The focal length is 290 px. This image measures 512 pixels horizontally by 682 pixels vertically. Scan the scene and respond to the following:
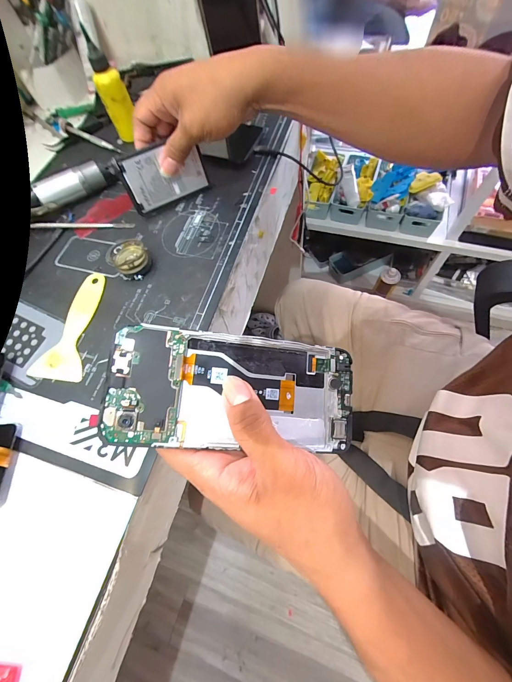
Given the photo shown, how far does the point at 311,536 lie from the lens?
0.155m

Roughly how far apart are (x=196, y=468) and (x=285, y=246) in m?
0.802

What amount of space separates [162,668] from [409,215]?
144.8 centimetres

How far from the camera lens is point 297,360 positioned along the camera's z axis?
20.9cm

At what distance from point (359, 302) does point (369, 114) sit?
0.282m

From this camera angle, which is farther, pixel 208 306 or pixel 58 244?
pixel 58 244

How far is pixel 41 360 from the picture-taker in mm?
295

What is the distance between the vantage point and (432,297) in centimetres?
112.4

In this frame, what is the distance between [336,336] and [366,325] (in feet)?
0.191

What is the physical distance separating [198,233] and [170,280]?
71 millimetres

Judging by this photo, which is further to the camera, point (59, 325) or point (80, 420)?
point (59, 325)

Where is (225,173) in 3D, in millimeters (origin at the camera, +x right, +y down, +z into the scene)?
(-40, -220, 386)

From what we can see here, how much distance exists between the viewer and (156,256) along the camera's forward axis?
0.339 meters

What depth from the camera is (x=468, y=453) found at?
276 millimetres

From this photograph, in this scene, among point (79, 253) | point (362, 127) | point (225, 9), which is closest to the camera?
point (362, 127)

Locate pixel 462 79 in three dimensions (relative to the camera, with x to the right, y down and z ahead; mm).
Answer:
(191, -243, 272)

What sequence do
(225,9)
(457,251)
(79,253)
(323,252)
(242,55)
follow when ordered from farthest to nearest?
(323,252) → (457,251) → (225,9) → (79,253) → (242,55)

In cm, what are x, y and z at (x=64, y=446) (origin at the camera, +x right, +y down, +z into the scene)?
(-17.0, 9.4, 26.1)

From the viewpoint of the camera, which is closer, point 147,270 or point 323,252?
point 147,270

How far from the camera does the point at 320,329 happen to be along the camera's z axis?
529 mm

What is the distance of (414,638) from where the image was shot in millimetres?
170

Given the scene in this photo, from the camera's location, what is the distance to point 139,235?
35.4 centimetres

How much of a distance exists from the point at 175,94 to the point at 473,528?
1.551ft
